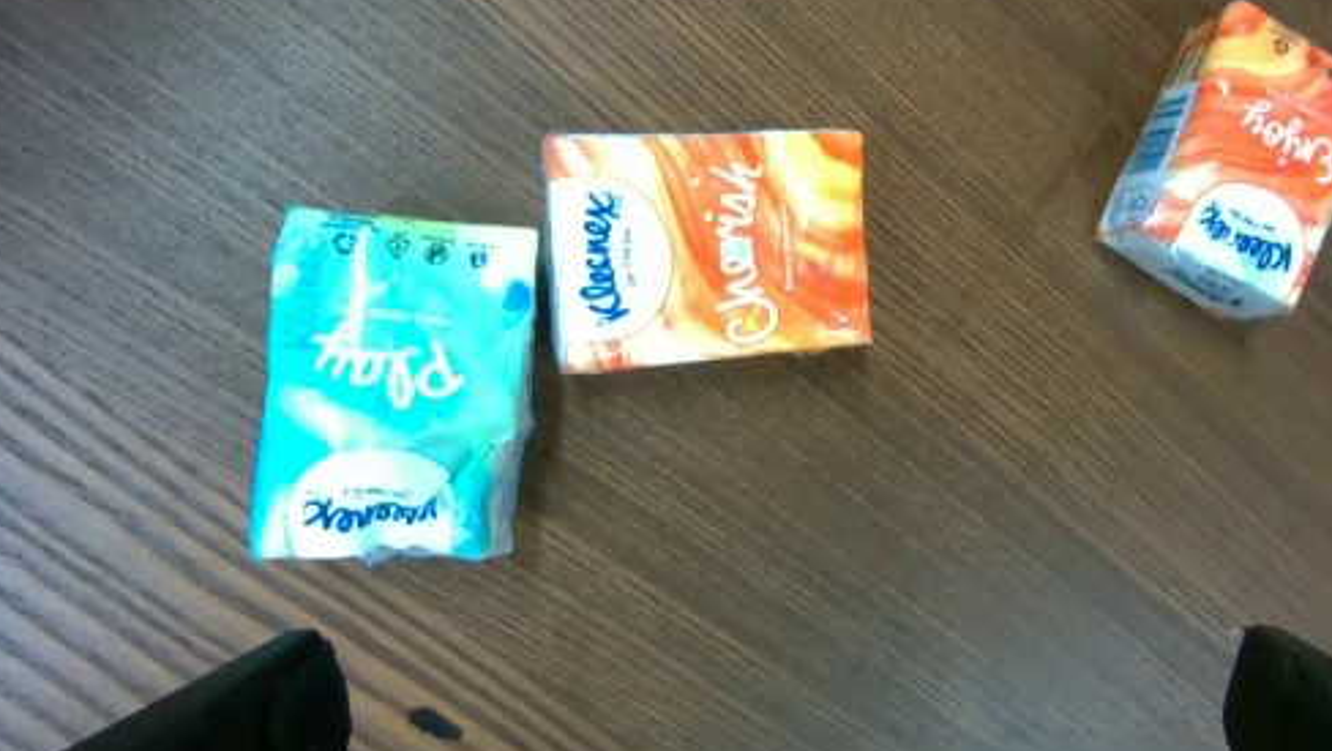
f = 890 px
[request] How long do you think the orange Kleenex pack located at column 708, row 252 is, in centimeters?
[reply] 7.0cm
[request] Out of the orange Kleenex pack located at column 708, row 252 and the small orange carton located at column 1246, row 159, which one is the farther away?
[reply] the small orange carton
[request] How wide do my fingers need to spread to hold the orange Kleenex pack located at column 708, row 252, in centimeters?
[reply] 5.0cm
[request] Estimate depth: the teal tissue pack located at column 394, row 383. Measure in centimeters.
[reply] 17.3cm
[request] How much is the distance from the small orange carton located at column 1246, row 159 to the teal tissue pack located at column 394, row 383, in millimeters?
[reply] 217mm
